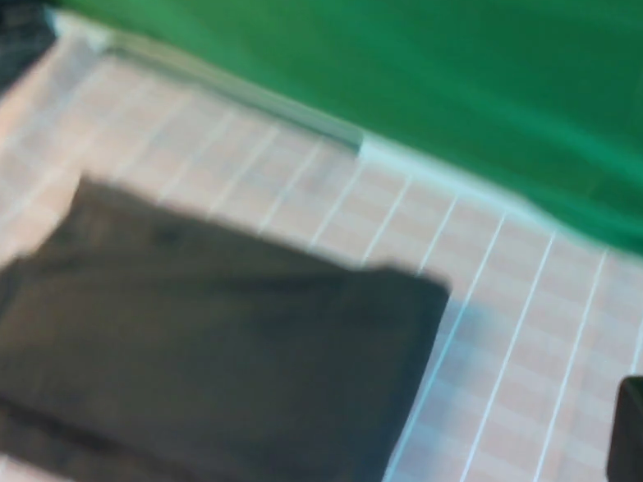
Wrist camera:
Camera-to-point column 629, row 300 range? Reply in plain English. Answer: 65.6 centimeters.
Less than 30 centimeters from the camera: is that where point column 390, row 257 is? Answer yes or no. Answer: No
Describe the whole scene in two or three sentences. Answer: A dark piece of cloth lies fairly flat on a pale pinkish surface marked with a grid of lighter lines. A green covering fills the top of the view, with a grey and white strip along its lower edge. The picture is blurry, and parts of black objects show at the upper left and lower right edges.
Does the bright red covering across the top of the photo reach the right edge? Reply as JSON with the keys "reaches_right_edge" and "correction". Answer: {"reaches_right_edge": true, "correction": "The covering across the top is green, not red."}
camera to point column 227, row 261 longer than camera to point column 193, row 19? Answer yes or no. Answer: No
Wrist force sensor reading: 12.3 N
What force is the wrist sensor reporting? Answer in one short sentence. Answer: The wrist force sensor reads 12.3 N.
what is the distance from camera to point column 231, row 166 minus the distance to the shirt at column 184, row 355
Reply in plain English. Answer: Point column 231, row 166 is farther by 18.1 centimeters.
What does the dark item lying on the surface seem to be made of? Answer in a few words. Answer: Soft cloth or fabric
